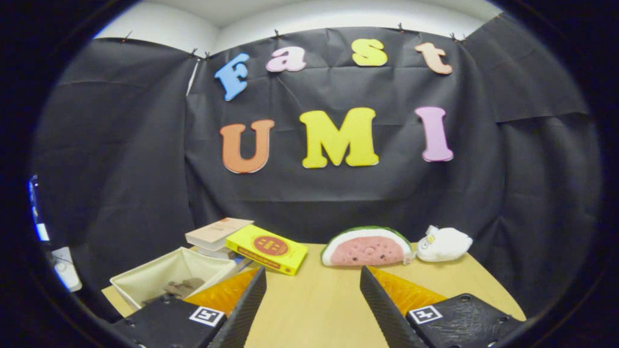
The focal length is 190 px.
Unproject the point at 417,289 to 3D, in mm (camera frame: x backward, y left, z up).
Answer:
(-87, -69, -85)

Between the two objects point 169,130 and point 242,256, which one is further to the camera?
point 169,130

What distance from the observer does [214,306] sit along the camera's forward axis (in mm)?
72

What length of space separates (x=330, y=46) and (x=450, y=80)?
70.7 cm

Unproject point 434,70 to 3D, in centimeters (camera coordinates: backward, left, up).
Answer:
(-73.6, -67.5, 67.5)

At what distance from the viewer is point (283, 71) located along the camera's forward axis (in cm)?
93.0

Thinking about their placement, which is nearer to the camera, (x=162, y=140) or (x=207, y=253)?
(x=207, y=253)

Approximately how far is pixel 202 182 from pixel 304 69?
0.94 metres

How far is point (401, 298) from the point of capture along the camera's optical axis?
81mm

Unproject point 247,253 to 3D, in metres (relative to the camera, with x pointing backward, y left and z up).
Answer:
(-0.559, 0.208, -0.293)

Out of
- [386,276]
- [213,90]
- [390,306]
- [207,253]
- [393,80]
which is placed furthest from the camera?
[213,90]

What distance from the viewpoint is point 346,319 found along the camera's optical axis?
305mm

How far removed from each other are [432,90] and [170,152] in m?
1.55

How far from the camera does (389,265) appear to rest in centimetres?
55.4

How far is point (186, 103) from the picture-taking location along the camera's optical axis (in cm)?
103.2

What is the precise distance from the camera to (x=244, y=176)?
100.4 centimetres

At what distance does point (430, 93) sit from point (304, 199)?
3.001ft

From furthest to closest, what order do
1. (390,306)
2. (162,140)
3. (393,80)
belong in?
(162,140), (393,80), (390,306)

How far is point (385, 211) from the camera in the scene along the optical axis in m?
0.85

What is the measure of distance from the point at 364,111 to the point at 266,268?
871mm

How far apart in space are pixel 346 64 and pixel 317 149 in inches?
22.08

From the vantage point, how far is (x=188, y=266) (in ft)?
1.31

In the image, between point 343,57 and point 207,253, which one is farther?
point 343,57
